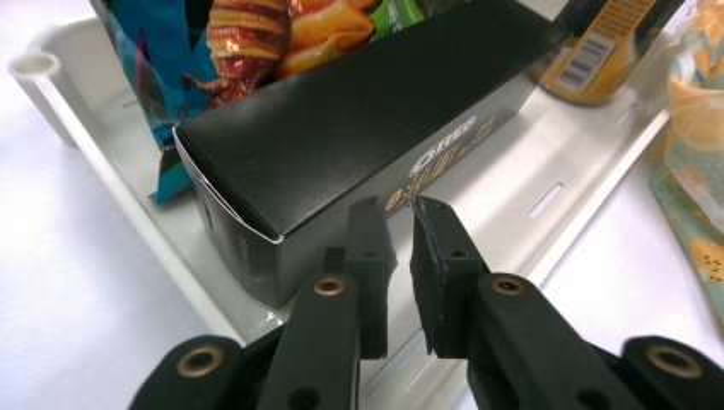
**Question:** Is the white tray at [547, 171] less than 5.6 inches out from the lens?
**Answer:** No

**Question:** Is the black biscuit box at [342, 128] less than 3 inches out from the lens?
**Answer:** No

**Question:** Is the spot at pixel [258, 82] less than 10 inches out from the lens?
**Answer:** Yes

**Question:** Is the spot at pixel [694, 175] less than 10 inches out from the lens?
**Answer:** Yes

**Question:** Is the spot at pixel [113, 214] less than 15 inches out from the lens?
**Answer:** Yes

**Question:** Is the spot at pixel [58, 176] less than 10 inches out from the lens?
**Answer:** Yes

